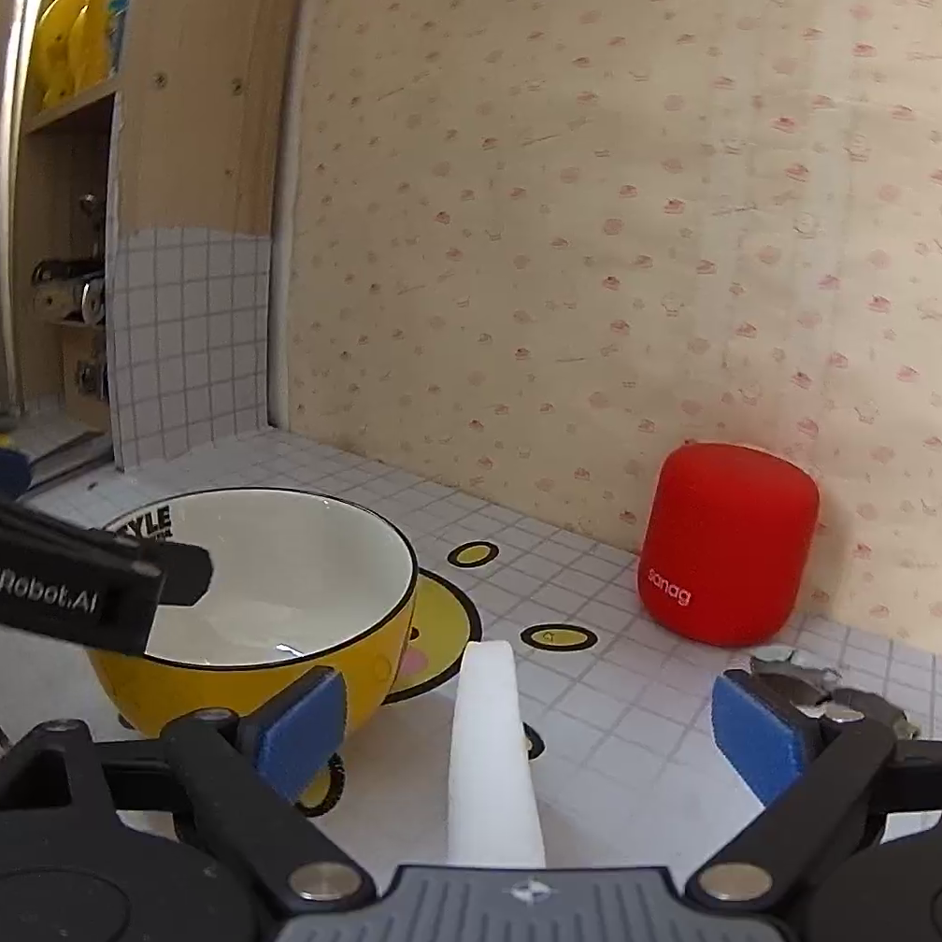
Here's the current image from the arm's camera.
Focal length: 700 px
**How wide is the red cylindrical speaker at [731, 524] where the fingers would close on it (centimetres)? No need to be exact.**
7 centimetres

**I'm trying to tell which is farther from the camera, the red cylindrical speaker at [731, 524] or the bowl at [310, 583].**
The red cylindrical speaker

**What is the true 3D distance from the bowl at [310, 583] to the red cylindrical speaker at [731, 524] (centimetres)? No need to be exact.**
17 centimetres

